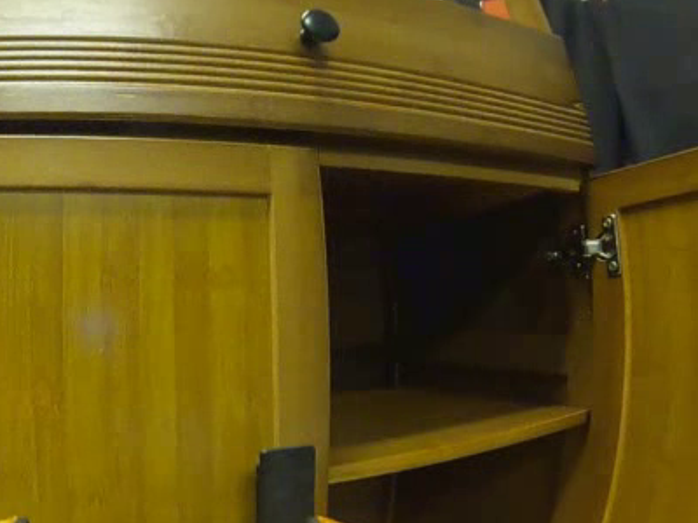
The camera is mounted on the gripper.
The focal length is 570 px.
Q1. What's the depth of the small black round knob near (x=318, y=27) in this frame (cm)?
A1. about 31.1 centimetres

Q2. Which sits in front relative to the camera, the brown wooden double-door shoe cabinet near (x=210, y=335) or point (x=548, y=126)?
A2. the brown wooden double-door shoe cabinet near (x=210, y=335)

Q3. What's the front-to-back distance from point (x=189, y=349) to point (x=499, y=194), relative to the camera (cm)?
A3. about 18.3 centimetres

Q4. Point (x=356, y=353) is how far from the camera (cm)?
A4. about 70.4 centimetres

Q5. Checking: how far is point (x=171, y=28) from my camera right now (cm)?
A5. about 28.4 centimetres

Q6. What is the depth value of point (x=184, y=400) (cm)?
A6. about 26.4 centimetres

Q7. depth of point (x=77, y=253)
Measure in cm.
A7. about 24.5 centimetres

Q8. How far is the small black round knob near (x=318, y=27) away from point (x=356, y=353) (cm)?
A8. about 48.9 centimetres

